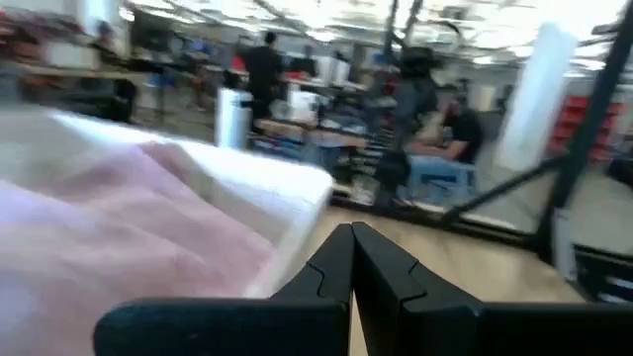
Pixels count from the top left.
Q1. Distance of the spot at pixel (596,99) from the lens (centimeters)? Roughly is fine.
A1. Roughly 63 cm.

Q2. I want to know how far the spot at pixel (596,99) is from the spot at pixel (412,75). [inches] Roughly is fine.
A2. Roughly 15 in.

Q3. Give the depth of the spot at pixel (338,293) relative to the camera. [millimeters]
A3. Roughly 61 mm.

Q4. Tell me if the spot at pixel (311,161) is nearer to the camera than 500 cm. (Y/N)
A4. Y.

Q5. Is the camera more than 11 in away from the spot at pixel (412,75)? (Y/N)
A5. Y.

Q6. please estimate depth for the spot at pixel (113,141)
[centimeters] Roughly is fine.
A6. Roughly 30 cm.

